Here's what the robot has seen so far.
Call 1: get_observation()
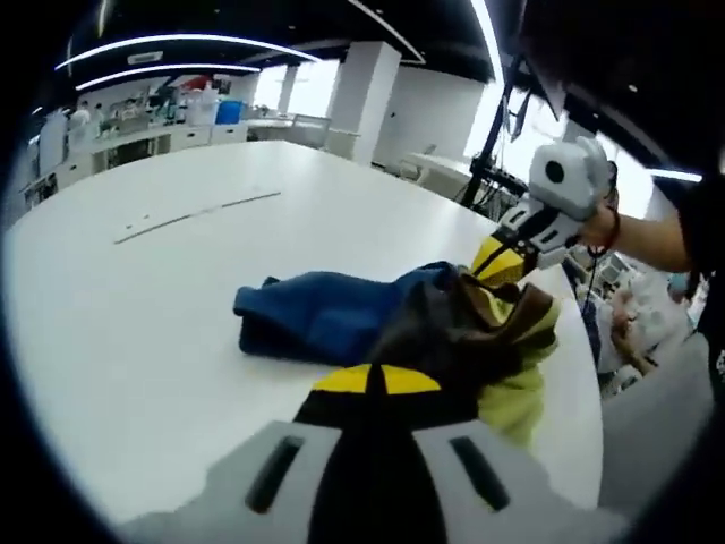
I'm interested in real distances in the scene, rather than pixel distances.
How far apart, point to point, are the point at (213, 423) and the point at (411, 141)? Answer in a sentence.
distance from the point at (213, 423) to the point at (411, 141) is roughly 522.4 centimeters
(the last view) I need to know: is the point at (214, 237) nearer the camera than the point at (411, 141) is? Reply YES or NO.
YES
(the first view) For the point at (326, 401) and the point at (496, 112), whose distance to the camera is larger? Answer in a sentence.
Comparing how far the point at (326, 401) and the point at (496, 112) are from the camera, the farther is the point at (496, 112).
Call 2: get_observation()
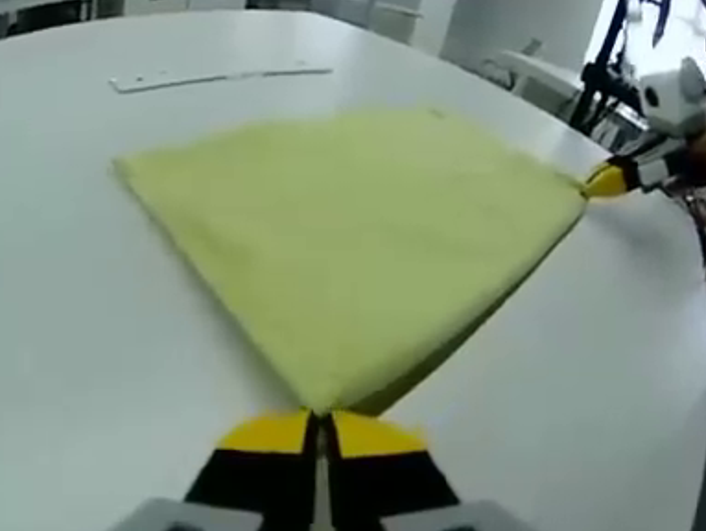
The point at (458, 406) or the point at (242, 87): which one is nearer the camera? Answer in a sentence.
Measured from the camera, the closer of the point at (458, 406) and the point at (242, 87) is the point at (458, 406).
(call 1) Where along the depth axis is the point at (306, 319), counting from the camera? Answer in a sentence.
From where the picture was taken, the point at (306, 319) is about 14.7 centimeters away.
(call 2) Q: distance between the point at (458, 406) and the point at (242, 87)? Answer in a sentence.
The point at (458, 406) and the point at (242, 87) sit about 38.7 centimeters from each other.
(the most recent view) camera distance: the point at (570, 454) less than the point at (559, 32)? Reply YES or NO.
YES
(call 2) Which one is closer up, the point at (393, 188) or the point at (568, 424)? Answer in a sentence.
Of the point at (393, 188) and the point at (568, 424), the lower depth value goes to the point at (568, 424).
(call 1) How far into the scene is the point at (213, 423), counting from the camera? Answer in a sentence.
The camera is separated from the point at (213, 423) by 9.2 centimeters.
